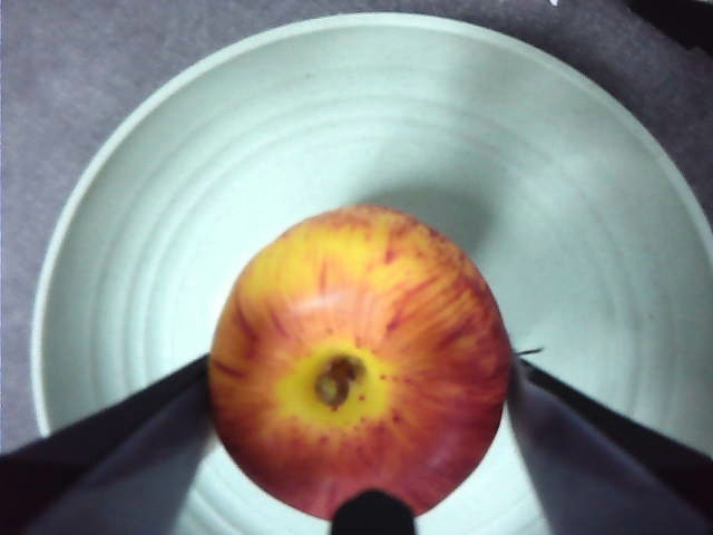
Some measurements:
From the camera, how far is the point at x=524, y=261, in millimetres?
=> 158 millimetres.
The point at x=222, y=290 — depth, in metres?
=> 0.162 metres.
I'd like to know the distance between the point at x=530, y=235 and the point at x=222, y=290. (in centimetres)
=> 9.9 centimetres.
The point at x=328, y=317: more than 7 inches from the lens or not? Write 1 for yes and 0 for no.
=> 0
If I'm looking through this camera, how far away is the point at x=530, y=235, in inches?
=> 6.2 inches.
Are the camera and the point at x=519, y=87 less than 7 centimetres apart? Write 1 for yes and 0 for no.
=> 0
